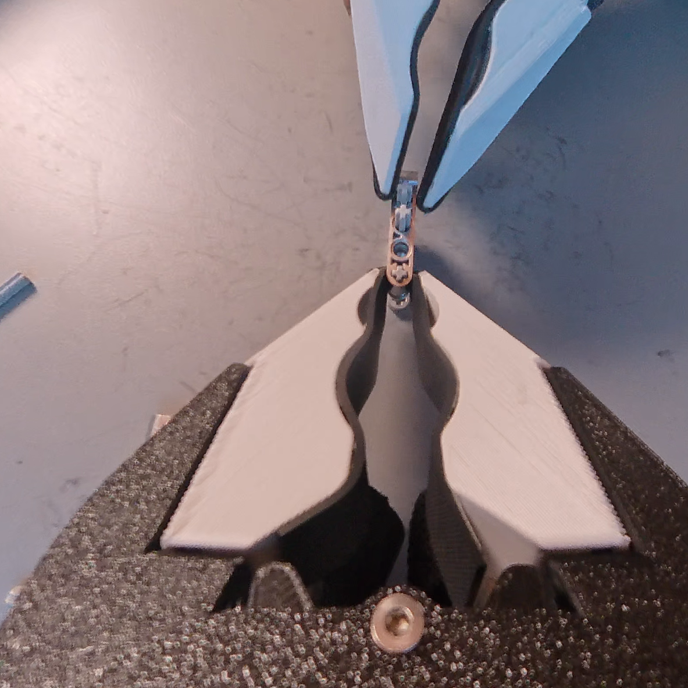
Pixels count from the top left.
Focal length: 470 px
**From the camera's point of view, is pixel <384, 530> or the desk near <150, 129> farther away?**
the desk near <150, 129>

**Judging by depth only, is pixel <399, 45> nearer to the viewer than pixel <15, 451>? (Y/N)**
Y

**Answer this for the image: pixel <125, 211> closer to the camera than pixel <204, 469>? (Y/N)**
N

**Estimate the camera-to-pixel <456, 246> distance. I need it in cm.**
about 17.5 centimetres

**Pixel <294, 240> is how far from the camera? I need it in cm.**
about 17.3 centimetres

